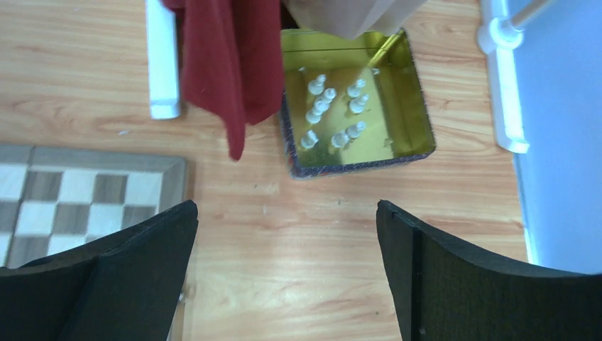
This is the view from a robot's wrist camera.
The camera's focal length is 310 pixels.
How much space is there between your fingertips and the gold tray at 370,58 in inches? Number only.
13.4
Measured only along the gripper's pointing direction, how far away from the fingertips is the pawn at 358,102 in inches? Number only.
9.7
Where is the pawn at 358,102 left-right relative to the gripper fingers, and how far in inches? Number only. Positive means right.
+3.3
